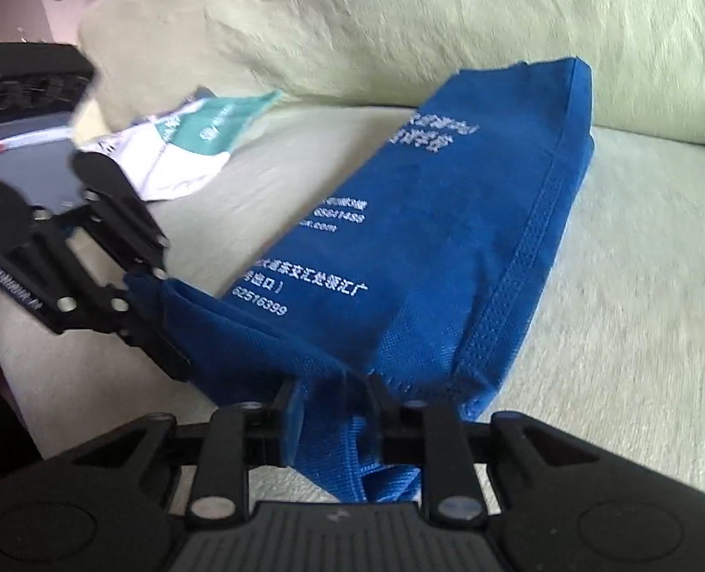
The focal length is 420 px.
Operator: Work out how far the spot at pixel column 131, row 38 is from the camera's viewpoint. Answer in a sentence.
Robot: The camera is 0.848 m from the spot at pixel column 131, row 38.
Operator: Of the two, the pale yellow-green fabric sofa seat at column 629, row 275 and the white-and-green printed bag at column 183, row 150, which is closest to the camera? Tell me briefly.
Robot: Going with the pale yellow-green fabric sofa seat.
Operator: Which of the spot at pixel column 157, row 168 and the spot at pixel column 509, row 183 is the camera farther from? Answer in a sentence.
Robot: The more distant is the spot at pixel column 157, row 168.
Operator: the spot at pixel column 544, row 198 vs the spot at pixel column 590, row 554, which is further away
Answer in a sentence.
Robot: The spot at pixel column 544, row 198 sits farther back.
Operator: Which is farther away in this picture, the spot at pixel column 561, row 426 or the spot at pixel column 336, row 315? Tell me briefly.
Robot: Probably the spot at pixel column 336, row 315.
